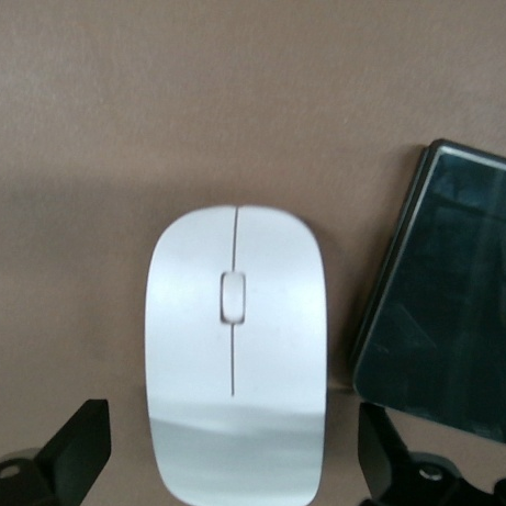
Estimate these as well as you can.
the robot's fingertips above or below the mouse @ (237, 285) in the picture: below
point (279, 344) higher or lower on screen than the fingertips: higher
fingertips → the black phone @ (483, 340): 9 cm
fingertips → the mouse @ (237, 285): 7 cm
